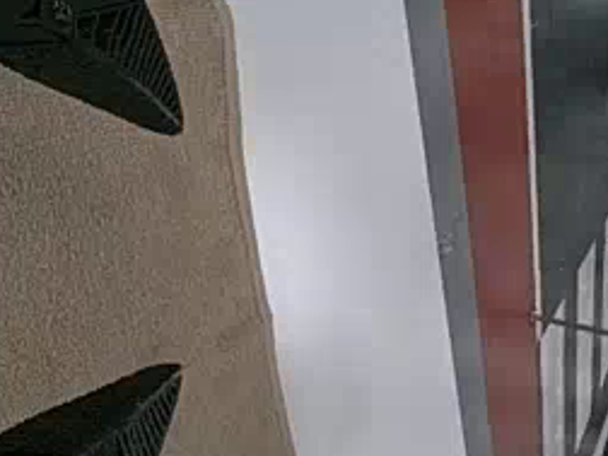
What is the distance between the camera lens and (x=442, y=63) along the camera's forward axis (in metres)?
2.10

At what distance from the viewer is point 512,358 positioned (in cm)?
320.6

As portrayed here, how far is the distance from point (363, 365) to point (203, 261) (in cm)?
20.9

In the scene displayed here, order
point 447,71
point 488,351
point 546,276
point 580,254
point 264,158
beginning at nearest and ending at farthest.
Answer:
point 264,158, point 447,71, point 488,351, point 546,276, point 580,254

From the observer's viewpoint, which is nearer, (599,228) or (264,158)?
(264,158)

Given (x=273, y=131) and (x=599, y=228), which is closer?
(x=273, y=131)

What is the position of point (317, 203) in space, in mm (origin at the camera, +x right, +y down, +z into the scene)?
(12, -18, 402)

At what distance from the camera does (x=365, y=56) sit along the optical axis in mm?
420

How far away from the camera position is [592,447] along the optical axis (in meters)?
5.44

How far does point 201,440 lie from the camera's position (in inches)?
13.60

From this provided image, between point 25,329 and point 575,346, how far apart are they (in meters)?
4.85

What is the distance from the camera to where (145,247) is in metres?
0.30

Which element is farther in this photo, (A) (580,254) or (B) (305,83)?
(A) (580,254)

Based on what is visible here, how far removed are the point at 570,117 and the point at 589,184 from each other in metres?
0.86

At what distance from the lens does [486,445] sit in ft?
10.08

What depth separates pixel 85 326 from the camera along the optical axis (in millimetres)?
283

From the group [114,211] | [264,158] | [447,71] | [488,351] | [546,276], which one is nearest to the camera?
[114,211]

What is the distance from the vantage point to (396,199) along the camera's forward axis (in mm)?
476

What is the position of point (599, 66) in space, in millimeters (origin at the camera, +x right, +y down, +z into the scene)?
(2347, -1298, 3899)

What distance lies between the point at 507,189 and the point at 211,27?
272.8 centimetres

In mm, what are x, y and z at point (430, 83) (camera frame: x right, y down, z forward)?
(504, -573, 2038)

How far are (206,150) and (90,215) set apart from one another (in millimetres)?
78

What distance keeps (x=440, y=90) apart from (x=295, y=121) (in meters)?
1.89
